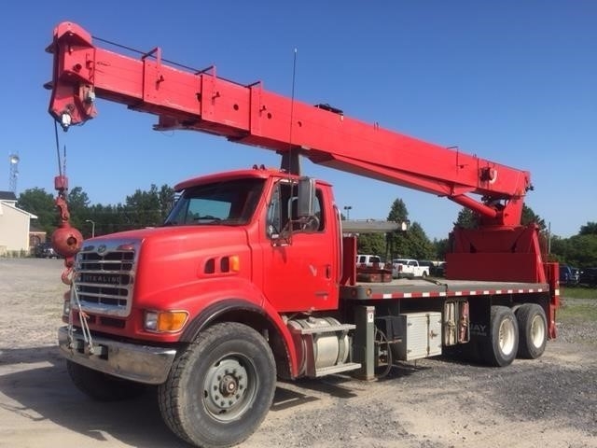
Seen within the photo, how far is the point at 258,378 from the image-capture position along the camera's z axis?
6.29 meters

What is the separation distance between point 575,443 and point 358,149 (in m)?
5.36

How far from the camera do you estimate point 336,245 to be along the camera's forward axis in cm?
783

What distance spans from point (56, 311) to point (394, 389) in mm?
12078

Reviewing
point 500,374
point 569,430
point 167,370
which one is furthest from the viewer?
point 500,374

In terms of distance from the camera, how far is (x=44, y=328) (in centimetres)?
1391

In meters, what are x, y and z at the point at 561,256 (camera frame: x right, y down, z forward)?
(26.05, 3.19, 60.22)

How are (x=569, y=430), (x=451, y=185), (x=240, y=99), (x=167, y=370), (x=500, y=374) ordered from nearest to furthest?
(x=167, y=370) → (x=569, y=430) → (x=240, y=99) → (x=500, y=374) → (x=451, y=185)

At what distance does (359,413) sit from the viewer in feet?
23.8

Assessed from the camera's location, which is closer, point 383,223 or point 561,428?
point 561,428

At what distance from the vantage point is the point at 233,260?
21.3 feet

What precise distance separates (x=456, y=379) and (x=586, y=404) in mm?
2012

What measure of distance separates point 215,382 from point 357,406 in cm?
233

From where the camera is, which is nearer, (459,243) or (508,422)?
(508,422)

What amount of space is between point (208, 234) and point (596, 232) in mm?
76744

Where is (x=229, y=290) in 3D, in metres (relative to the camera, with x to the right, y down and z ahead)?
(-0.71, 0.69, 6.31)

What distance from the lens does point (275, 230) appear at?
702 cm

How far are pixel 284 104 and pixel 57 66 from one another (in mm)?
3210

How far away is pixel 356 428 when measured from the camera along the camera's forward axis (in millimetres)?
6652

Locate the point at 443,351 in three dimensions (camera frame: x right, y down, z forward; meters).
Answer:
(2.90, 2.55, 12.13)

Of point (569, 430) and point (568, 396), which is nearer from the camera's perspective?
point (569, 430)

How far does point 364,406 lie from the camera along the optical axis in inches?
300

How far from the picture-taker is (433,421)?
7035mm
